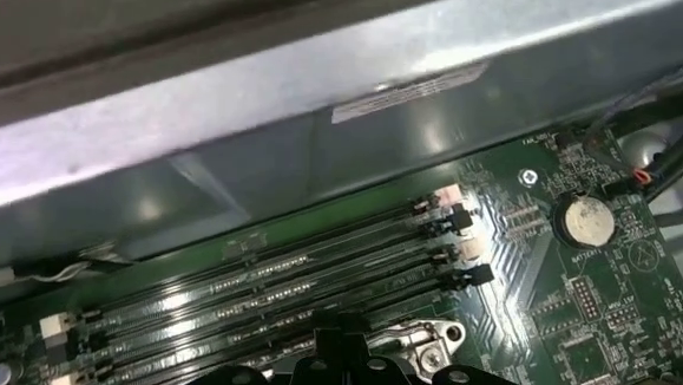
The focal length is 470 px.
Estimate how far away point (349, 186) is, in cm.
18.0
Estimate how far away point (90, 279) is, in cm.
18.1
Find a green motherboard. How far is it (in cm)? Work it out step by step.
Location: (573, 322)
Opposite edges: (76, 283), (681, 280)
Apparent size = sqrt((681 - 76)**2 + (283 - 280)**2) = 605 px
True size ~ 24.1 cm
Distance = focal length * true size / apparent size = 470 * 24.1 / 605 = 18.7 cm
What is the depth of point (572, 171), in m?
0.196
